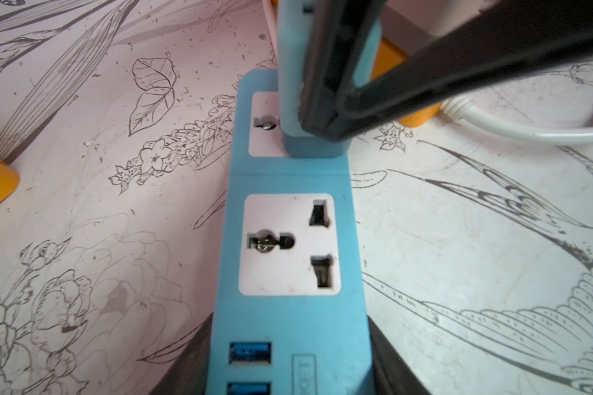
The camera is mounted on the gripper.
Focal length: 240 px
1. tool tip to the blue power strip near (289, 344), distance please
approximately 28 millimetres
